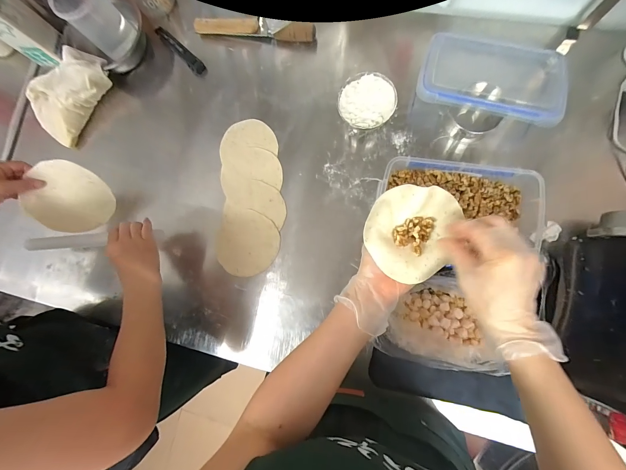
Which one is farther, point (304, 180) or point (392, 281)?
point (304, 180)

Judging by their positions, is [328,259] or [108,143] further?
[108,143]

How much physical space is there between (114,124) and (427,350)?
86.8 cm

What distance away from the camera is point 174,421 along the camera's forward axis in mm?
1321

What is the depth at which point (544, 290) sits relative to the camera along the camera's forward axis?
1.631 feet

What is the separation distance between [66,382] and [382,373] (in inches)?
20.83

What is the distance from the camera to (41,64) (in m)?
0.676

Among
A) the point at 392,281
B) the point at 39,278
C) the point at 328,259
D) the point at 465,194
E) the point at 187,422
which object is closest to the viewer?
the point at 392,281

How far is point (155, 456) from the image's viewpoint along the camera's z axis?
126.1cm

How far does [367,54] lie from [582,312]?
71.1 centimetres

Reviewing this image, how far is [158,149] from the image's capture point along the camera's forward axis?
2.457 feet

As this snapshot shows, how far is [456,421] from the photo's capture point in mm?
859

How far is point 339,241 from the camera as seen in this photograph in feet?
1.888

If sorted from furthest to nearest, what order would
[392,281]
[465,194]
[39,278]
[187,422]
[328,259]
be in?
[187,422]
[39,278]
[328,259]
[465,194]
[392,281]

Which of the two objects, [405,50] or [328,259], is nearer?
[328,259]

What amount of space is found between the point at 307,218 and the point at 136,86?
55.7cm

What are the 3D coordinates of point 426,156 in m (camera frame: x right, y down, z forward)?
(0.231, -0.160, 0.567)

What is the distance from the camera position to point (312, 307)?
564 mm

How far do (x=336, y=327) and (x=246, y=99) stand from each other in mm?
531

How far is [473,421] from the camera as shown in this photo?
33.79 inches

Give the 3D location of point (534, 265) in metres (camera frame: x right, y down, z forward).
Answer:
(0.222, 0.030, 0.280)

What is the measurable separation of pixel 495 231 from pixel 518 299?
0.234 feet

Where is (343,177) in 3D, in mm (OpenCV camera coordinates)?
(63, -120, 580)
